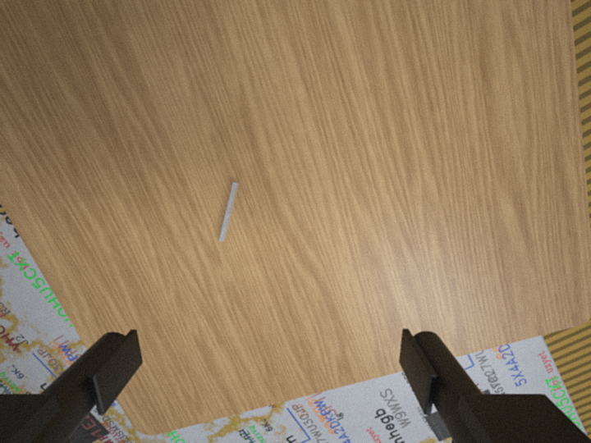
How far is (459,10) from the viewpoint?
0.154m

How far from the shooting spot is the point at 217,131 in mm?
172

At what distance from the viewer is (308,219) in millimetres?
184

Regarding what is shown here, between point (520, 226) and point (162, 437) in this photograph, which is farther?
point (162, 437)

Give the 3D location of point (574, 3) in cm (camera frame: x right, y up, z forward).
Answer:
(74.7, 58.3, 69.7)

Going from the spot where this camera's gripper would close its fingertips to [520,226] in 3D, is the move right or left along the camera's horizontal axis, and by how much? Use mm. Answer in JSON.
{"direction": "right", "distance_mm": 168}

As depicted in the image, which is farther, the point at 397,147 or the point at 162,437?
the point at 162,437

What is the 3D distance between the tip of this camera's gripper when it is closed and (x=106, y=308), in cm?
17.0

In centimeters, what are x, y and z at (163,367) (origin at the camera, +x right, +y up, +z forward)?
(-10.8, -12.1, 21.5)

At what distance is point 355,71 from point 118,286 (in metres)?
0.227

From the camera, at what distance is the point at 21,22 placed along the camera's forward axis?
6.26 inches

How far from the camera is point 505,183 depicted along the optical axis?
0.577ft

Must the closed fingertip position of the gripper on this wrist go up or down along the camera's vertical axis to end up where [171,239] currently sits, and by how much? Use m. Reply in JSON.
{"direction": "up", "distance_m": 0.037}

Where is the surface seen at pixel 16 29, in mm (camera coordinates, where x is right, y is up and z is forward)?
(-172, 118, 160)

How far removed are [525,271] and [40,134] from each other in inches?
13.83

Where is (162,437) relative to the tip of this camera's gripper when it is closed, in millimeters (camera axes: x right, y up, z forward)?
(-108, -143, 128)

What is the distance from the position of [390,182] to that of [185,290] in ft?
0.556

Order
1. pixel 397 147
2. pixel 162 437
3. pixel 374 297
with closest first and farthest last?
pixel 397 147 → pixel 374 297 → pixel 162 437

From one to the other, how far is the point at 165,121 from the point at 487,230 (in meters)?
0.232

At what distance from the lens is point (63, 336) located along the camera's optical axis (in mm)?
210

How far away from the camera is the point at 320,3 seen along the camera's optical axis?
15.4 centimetres

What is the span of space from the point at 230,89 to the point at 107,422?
29.6cm

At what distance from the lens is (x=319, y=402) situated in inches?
8.66

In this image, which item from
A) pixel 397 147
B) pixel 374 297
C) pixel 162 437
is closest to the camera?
pixel 397 147

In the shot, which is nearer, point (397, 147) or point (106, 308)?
point (397, 147)

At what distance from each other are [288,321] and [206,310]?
64 mm

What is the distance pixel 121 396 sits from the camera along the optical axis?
22.2 centimetres
